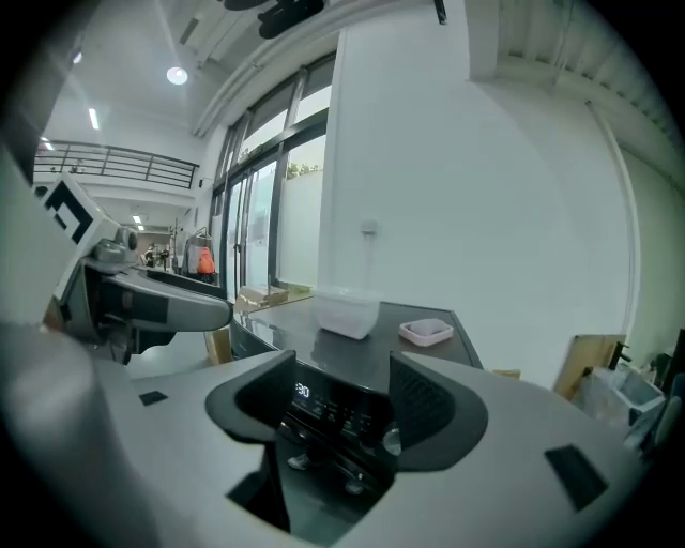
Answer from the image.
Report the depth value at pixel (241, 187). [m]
around 2.453 metres

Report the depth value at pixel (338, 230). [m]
around 1.118 metres

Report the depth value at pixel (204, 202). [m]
around 3.083 metres

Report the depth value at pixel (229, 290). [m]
around 2.725 metres

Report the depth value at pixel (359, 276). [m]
around 1.058 metres

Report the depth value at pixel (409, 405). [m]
around 0.068 metres

